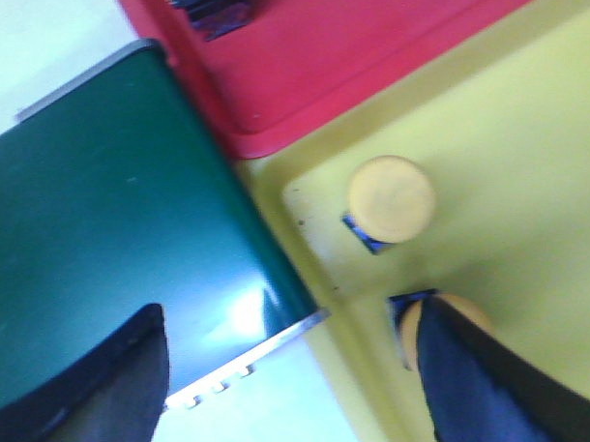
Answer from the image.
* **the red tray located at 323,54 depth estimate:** 0.294 metres
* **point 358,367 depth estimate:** 0.261 metres
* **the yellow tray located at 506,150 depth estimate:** 0.277 metres
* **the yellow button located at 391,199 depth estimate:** 0.205 metres
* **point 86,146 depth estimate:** 0.229 metres
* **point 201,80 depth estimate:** 0.284 metres
